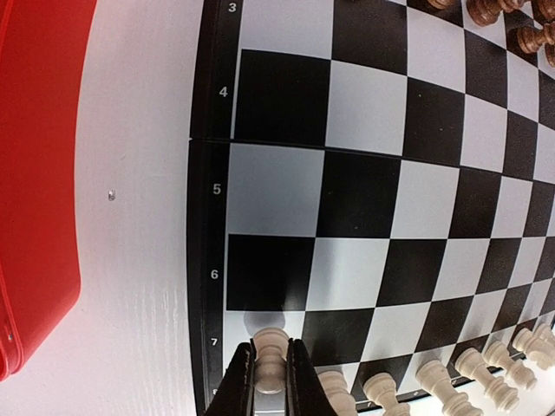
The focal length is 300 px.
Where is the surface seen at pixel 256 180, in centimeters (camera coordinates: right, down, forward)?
(-0.5, -0.8, 10.1)

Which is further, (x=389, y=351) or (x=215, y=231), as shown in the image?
(x=389, y=351)

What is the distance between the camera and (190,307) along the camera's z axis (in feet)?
0.36

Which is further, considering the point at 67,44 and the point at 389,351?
the point at 389,351

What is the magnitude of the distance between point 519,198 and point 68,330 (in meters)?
0.25

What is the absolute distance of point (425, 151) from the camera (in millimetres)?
106

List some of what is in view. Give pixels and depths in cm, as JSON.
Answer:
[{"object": "white pawn", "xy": [270, 345], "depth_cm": 9.6}, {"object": "board", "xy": [208, 217], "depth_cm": 10.2}]

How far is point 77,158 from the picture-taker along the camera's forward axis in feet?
0.34

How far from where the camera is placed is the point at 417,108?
0.10m

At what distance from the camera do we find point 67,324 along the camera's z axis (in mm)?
119

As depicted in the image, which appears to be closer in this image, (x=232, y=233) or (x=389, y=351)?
(x=232, y=233)

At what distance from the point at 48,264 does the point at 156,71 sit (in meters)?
0.09

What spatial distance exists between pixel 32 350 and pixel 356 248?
0.13 m

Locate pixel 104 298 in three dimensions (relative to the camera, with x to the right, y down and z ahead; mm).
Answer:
(-77, 45, 118)

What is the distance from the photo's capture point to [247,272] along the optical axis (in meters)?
0.11

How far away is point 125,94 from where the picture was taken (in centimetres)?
10.3

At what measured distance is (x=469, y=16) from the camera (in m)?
0.10

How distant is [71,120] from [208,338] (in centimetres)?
10.6
